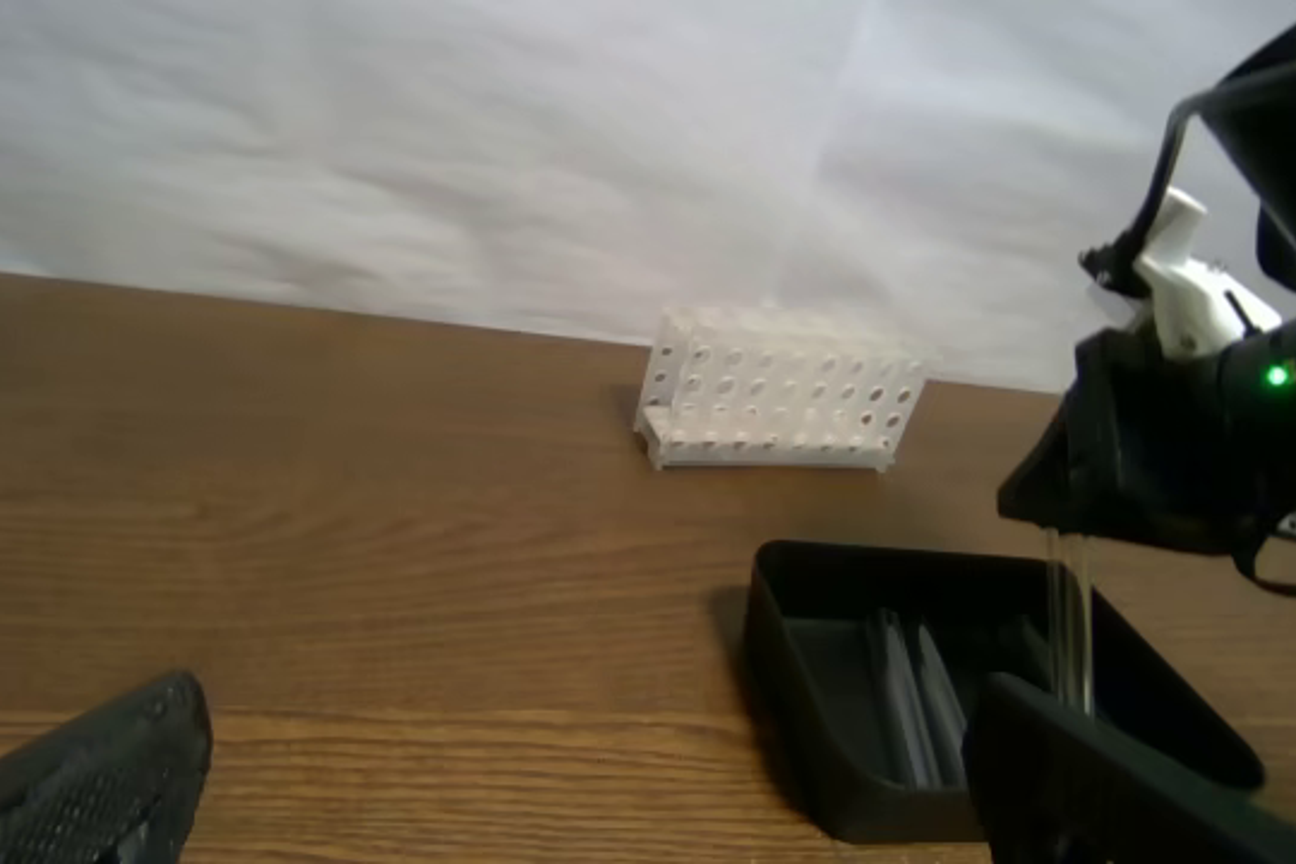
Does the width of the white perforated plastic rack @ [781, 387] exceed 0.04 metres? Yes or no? yes
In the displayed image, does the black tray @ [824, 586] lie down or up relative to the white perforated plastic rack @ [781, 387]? down
